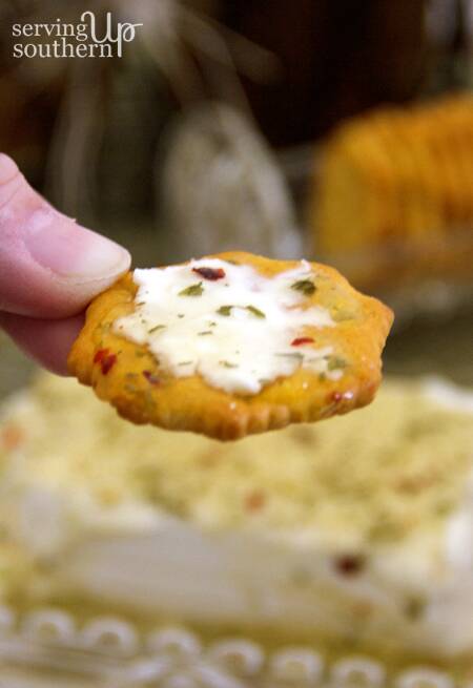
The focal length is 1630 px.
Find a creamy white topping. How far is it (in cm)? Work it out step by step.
Pixel: (228, 324)
Edges: (119, 319), (331, 347)
Apparent size = sqrt((331 - 119)**2 + (347 - 319)**2) = 214 px
True size ~ 3.2 cm
Depth = focal length * true size / apparent size = 1630 * 3.2 / 214 = 24.4 cm
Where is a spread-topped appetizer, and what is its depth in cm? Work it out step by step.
Pixel: (232, 344)
Edges: (72, 350), (384, 340)
Apparent size = sqrt((384 - 72)**2 + (350 - 340)**2) = 312 px
True size ~ 4.6 cm
Depth = focal length * true size / apparent size = 1630 * 4.6 / 312 = 24.0 cm
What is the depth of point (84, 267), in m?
0.258
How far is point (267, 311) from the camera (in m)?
0.242
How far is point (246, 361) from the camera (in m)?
0.232
